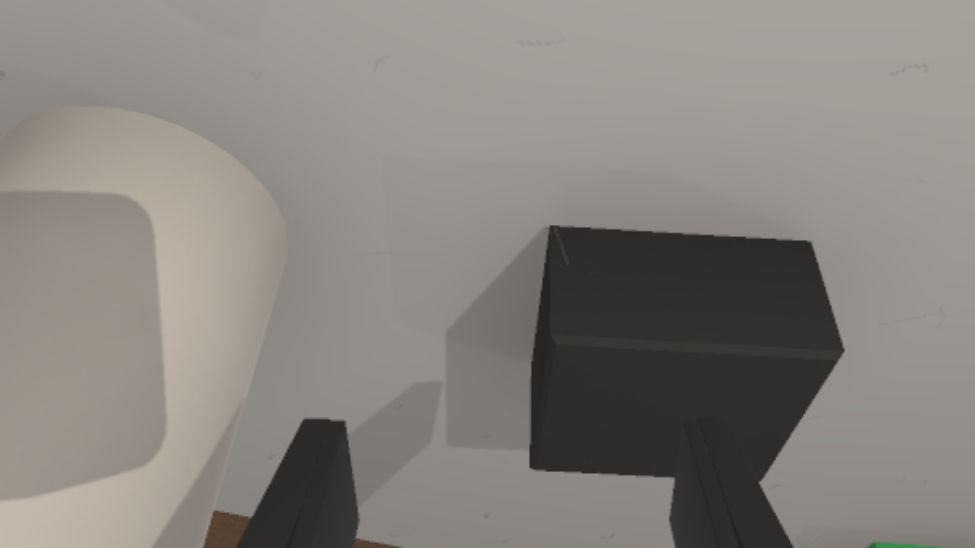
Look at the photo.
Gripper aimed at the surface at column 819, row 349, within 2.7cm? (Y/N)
N
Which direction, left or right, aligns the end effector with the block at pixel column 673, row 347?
right
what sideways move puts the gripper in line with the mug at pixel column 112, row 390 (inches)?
left by 2.5in
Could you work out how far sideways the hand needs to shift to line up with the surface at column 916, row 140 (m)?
right by 0.082m
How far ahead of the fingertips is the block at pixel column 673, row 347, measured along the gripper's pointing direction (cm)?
3.9cm
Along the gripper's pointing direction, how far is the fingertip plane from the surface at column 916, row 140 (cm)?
6.1cm
